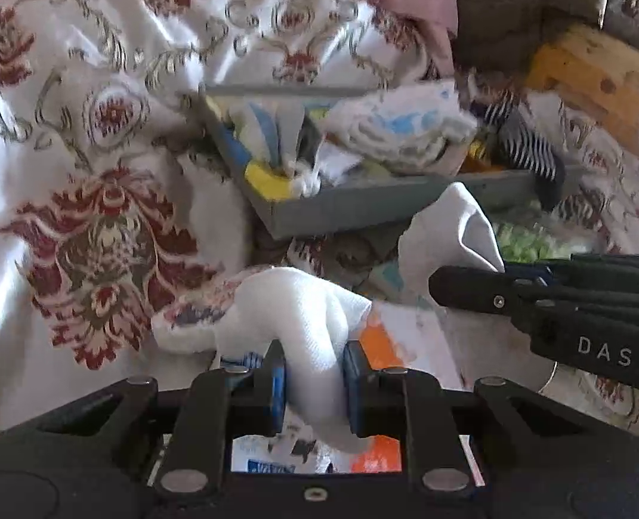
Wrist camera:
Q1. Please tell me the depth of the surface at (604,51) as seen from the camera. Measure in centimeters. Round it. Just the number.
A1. 61

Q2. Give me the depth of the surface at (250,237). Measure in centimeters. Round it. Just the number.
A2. 33

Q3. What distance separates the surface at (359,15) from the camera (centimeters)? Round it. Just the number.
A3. 57

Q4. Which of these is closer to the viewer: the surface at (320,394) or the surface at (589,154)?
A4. surface at (320,394)

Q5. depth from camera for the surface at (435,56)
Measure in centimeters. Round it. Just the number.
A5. 70

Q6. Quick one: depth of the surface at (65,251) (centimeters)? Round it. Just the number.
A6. 25

